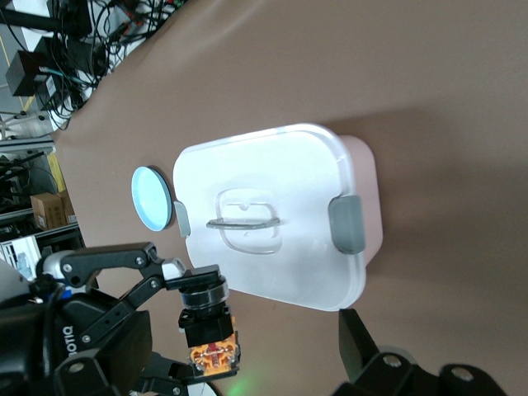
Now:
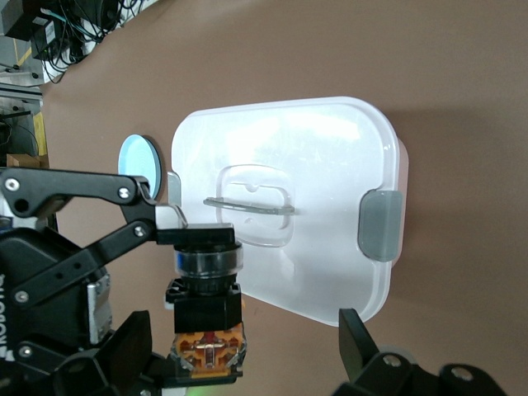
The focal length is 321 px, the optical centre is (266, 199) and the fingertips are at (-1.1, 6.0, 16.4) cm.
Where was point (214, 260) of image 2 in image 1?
[207, 295]
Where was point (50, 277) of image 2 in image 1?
[102, 323]
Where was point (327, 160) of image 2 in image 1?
[296, 178]
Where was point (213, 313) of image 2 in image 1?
[212, 330]
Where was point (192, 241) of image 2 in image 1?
[190, 284]
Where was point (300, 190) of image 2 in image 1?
[281, 204]
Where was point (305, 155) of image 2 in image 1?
[279, 175]
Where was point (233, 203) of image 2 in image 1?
[230, 223]
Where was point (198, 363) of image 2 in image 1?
[207, 365]
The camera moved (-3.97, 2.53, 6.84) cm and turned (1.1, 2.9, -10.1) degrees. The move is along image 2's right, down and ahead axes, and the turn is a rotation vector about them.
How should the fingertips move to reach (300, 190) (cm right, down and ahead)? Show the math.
Same point in image 1: (281, 204)
Lens distortion: small
Corrected for the turn = (281, 204) rotated by (-1.1, -2.9, 10.1) degrees = (263, 211)
Disparity in x = 263 - 300 = -37 px
Pixels from centre = 263 - 266 = -3 px
Depth = (focal length * move right - pixels from centre * move ahead) / disparity = (321 * (-3.97) - (-3) * 6.84) / (-37) = (-1274.37 - (-20.52)) / (-37) = -1253.85 / (-37) = 33.9 cm
Right of the camera = (x - centre x) * depth / focal length = (300 - 266) * 33.9 / 321 = 3.6 cm
Down from the camera = (y - centre y) * depth / focal length = (190 - 199) * 33.9 / 321 = -1.0 cm
From the fingertips = (right, down, depth) - fingertips = (3.6, -1.0, 33.9) - (-1.1, 6.0, 16.4) = (4.7, -7.0, 17.5) cm
Between the fingers? no
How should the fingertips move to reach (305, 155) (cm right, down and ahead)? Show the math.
Same point in image 1: (279, 175)
Lens distortion: small
Corrected for the turn = (279, 175) rotated by (-1.1, -2.9, 10.1) degrees = (266, 182)
Disparity in x = 266 - 305 = -39 px
Pixels from centre = 266 - 266 = 0 px
Depth = (focal length * move right - pixels from centre * move ahead) / disparity = (321 * (-3.97) - 0 * 6.84) / (-39) = (-1274.37 - 0) / (-39) = -1274.37 / (-39) = 32.7 cm
Right of the camera = (x - centre x) * depth / focal length = (305 - 266) * 32.7 / 321 = 4.0 cm
Down from the camera = (y - centre y) * depth / focal length = (155 - 199) * 32.7 / 321 = -4.5 cm
From the fingertips = (right, down, depth) - fingertips = (4.0, -4.5, 32.7) - (-1.1, 6.0, 16.4) = (5.1, -10.5, 16.3) cm
Between the fingers? no
